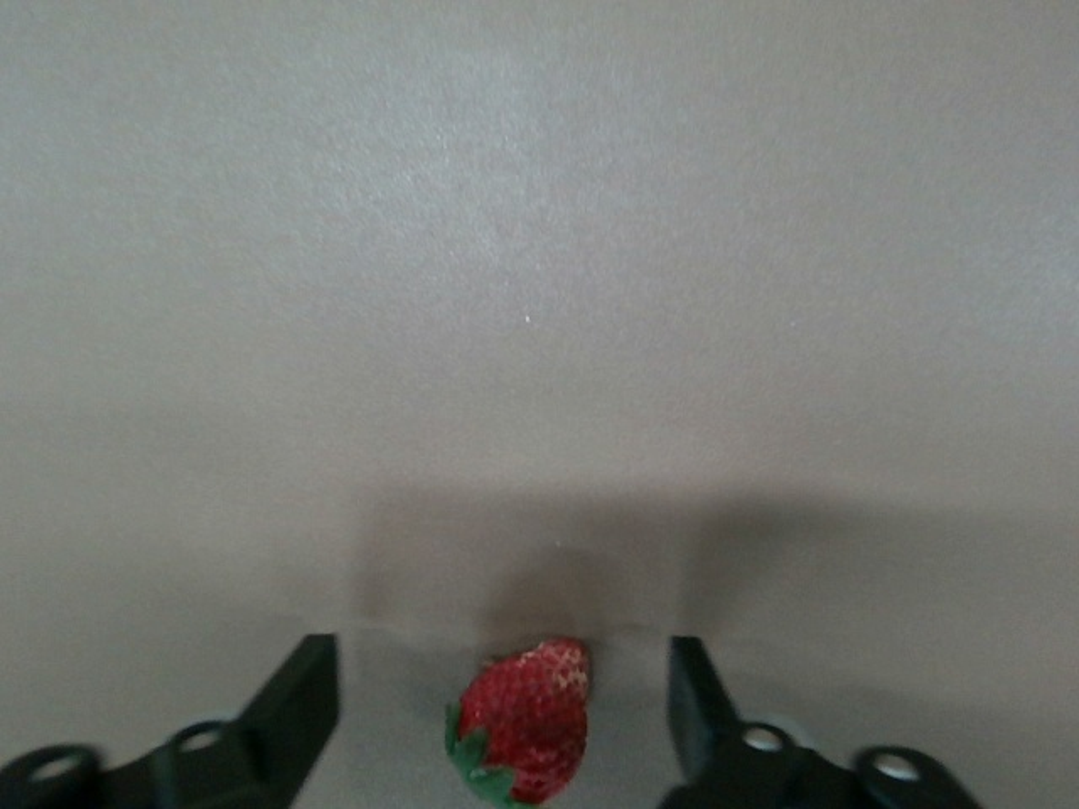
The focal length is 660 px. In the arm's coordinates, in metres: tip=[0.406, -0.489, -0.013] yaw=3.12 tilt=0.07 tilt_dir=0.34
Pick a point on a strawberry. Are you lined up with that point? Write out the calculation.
Strawberry: at (518, 723)
Where the gripper would land: (503, 658)
Offset right in the image ~ 0.007 m
Offset up in the image ~ 0.001 m
Image right, in the arm's axes = (cos(yaw), sin(yaw)) = (cos(3.12), sin(3.12)) = (-1.000, 0.022)
Image up, in the arm's axes = (-sin(yaw), cos(yaw)) = (-0.022, -1.000)
Move = offset right * image right + offset up * image up = 0.007 * (-1.000, 0.022) + 0.001 * (-0.022, -1.000) = (-0.007, -0.001) m
New position = tip + move = (0.406, -0.489) + (-0.007, -0.001) = (0.399, -0.490) m
Distance to move = sqrt((-0.007)**2 + (-0.001)**2) = 0.007 m
Lined up (within 0.02 m)? 0.007 < 0.02, so yes
